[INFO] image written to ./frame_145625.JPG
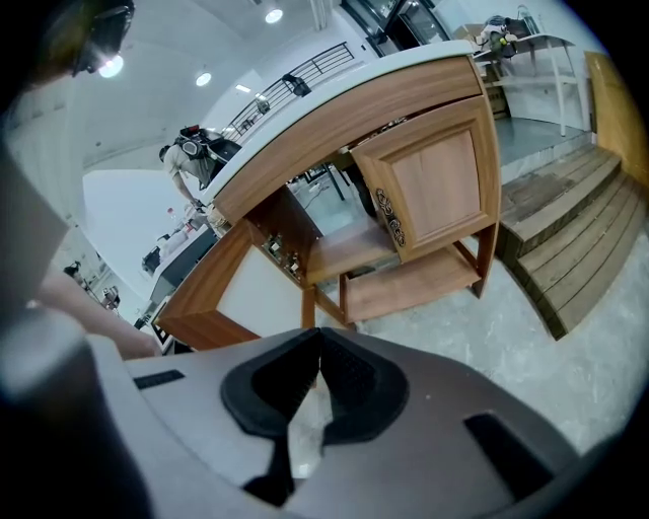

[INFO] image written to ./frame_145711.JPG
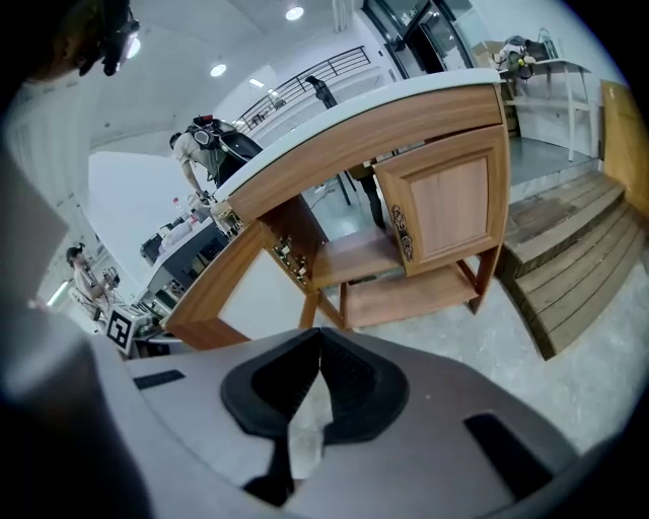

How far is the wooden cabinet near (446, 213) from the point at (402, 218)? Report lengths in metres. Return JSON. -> {"estimate_m": 0.103}
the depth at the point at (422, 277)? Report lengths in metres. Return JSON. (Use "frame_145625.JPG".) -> {"estimate_m": 0.555}
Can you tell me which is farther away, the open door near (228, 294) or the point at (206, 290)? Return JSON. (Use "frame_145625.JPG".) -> {"estimate": "open door near (228, 294)"}
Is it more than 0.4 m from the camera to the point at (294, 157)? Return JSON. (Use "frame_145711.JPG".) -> {"estimate": false}
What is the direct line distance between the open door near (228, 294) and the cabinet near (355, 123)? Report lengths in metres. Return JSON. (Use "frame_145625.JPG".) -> {"estimate_m": 0.339}
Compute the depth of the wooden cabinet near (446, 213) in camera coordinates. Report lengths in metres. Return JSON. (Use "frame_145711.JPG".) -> {"estimate_m": 0.258}
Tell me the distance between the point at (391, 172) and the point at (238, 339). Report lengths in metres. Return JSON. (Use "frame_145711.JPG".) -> {"estimate_m": 0.363}
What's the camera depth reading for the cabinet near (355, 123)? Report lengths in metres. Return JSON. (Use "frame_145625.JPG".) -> {"estimate_m": 0.188}
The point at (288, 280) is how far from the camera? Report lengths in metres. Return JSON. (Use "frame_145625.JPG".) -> {"estimate_m": 0.378}
